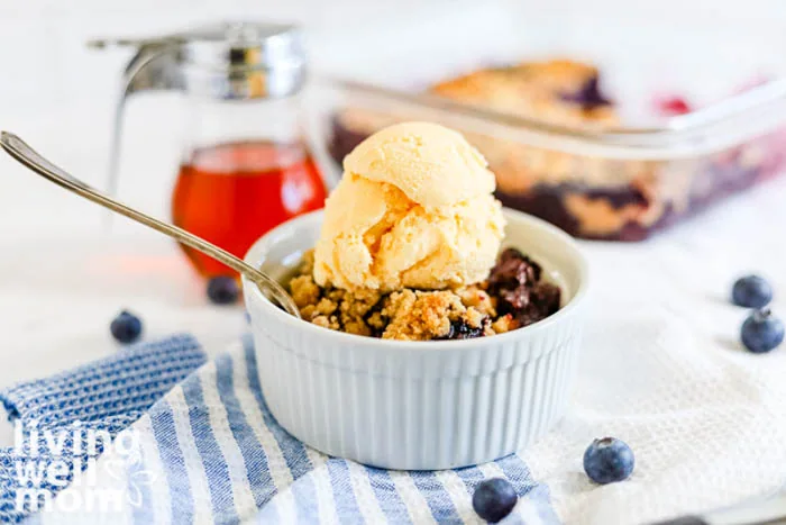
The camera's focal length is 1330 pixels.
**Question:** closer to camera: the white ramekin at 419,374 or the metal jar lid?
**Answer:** The white ramekin.

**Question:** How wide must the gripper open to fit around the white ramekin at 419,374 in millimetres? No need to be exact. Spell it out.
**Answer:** Ninety-one millimetres.

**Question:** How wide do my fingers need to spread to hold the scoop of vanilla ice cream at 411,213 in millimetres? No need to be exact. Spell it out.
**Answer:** Fifty-nine millimetres.

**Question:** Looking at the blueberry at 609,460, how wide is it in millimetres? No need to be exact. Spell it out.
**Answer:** Fourteen millimetres.

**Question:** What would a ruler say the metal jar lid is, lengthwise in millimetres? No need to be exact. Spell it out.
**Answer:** Seventy-eight millimetres.

